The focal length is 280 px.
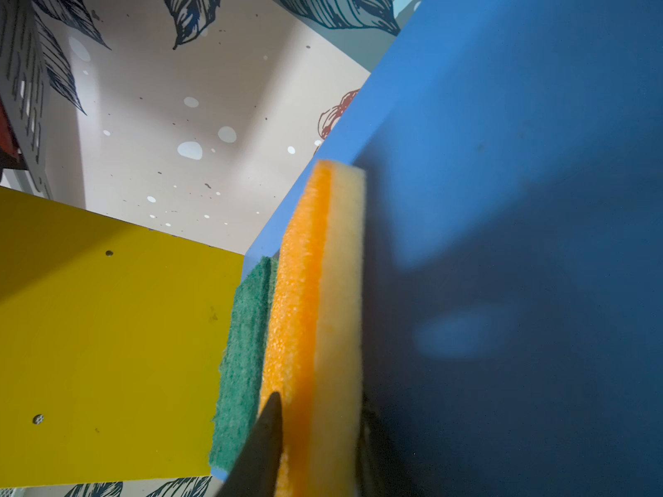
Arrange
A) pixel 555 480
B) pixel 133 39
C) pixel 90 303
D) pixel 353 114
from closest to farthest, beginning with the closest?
pixel 555 480 → pixel 353 114 → pixel 90 303 → pixel 133 39

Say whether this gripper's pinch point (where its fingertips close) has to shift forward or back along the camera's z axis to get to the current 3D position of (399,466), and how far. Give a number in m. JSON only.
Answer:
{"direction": "back", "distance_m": 0.029}

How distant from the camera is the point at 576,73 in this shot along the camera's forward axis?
7.1cm

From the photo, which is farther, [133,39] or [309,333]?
[133,39]

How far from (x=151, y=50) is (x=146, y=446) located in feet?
1.122

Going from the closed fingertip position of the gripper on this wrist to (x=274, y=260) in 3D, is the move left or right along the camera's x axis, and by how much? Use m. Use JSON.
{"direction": "left", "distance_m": 0.034}

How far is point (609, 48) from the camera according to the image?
0.066m

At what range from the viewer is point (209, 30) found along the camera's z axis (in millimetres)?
257

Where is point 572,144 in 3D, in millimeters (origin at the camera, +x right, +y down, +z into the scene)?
(56, -23, 68)

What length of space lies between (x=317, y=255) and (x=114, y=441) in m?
0.241

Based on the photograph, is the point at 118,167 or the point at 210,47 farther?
the point at 118,167

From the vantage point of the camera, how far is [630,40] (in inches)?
2.48

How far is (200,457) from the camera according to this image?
0.770 feet

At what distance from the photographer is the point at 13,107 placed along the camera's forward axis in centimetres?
15.5

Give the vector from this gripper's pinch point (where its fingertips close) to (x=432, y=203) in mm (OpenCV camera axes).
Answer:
(41, -64, 5)

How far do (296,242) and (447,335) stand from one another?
0.185 feet

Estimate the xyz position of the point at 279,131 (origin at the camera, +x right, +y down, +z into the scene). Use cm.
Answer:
(-6.6, -13.8, 34.7)

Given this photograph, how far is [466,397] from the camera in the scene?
7.3 centimetres

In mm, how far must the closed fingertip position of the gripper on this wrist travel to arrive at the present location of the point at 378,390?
22

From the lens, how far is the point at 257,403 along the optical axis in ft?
0.493

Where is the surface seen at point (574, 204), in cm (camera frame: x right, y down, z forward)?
(5.3, -0.9, 6.4)

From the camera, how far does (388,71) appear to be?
0.149 metres

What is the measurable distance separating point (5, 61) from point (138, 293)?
0.177m

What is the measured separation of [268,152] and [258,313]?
0.256 metres

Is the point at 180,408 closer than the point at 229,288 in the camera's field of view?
Yes

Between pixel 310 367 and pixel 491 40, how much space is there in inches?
4.52

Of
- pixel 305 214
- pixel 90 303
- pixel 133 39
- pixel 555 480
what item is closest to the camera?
pixel 555 480
